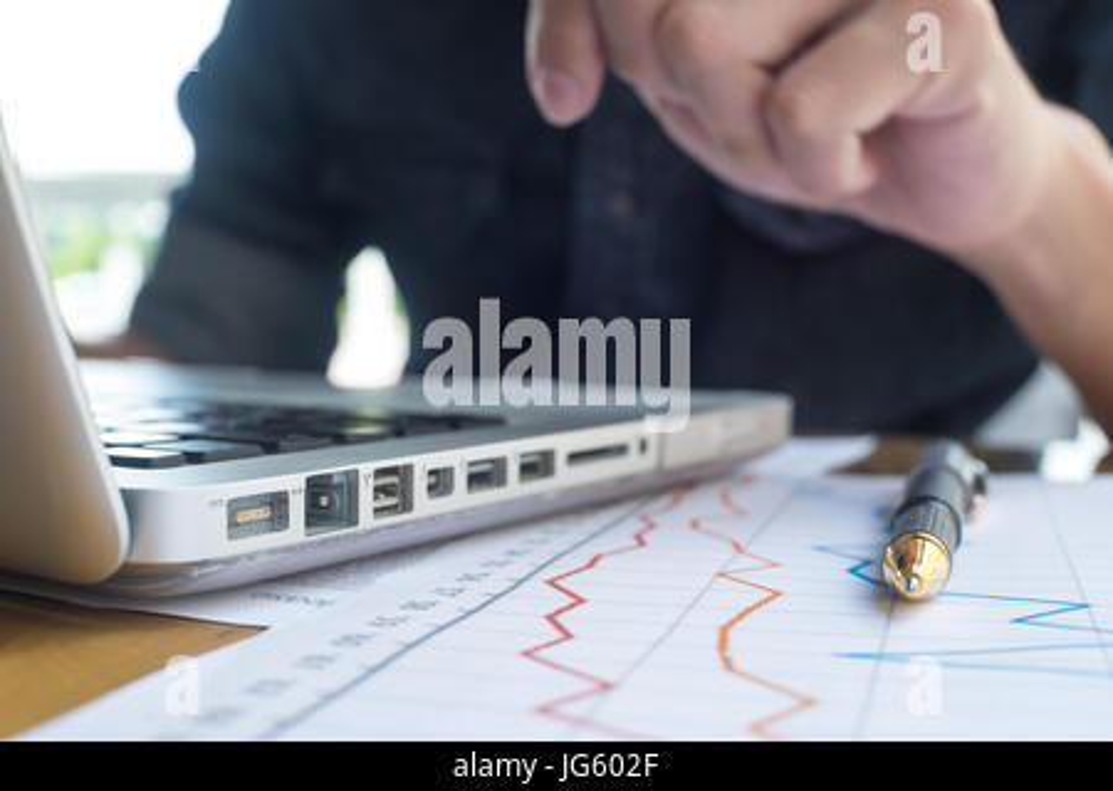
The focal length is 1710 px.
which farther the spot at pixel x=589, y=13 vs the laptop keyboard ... the spot at pixel x=589, y=13
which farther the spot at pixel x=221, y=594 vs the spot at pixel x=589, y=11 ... the spot at pixel x=589, y=11
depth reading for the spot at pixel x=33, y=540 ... 11.9 in
